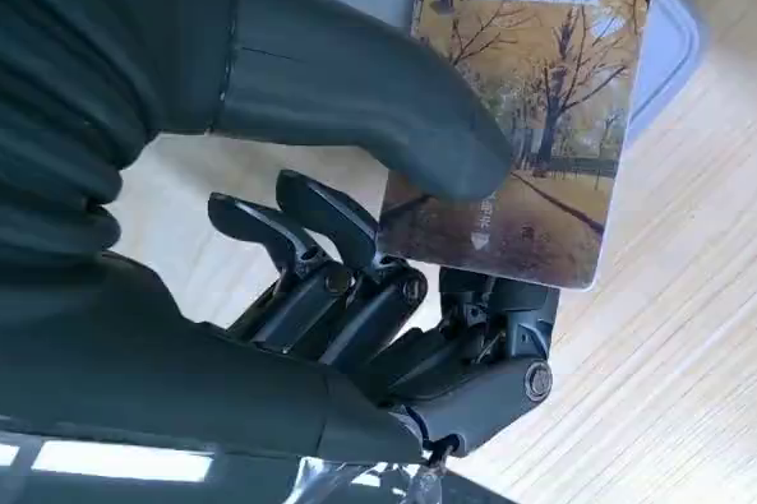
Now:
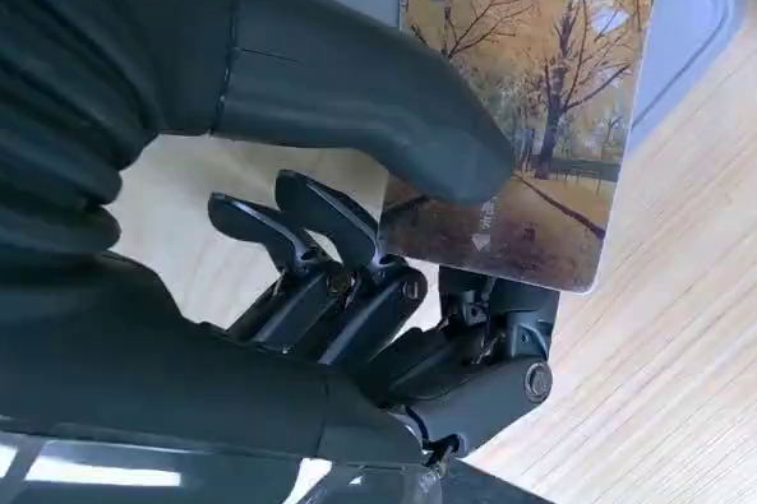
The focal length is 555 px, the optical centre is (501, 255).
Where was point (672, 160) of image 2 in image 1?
[641, 178]
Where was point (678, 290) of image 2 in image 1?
[645, 299]
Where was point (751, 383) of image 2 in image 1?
[710, 389]
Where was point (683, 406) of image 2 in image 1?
[648, 411]
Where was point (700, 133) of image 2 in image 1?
[666, 155]
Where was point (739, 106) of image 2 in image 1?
[700, 132]
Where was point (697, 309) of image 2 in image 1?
[662, 318]
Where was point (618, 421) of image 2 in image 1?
[588, 426]
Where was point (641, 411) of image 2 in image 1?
[609, 416]
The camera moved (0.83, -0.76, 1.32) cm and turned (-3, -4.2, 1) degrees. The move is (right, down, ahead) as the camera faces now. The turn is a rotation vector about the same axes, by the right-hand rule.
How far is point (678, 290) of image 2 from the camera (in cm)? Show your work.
Same point in image 1: (645, 299)
Lens distortion: small
With the camera's turn undone = (645, 299) rotated by (3, 4.2, -1) degrees = (689, 268)
Disparity in y = 268 − 290 = -22 px
Pixels from centre = 268 − 255 = 13 px
Depth = (focal length × move down − pixels from centre × move ahead) / disparity = (555 × (-0.76) − 13 × 1.32) / (-22) = (-421.8 − 17.16) / (-22) = -438.96 / (-22) = 20.0 cm
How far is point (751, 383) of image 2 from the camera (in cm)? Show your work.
Same point in image 1: (710, 389)
Lens distortion: small
With the camera's turn undone = (710, 389) rotated by (3, 4.2, -1) degrees = (757, 358)
Disparity in y = 358 − 383 = -25 px
Pixels from centre = 358 − 255 = 103 px
Depth = (focal length × move down − pixels from centre × move ahead) / disparity = (555 × (-0.76) − 103 × 1.32) / (-25) = (-421.8 − 135.96) / (-25) = -557.76 / (-25) = 22.3 cm
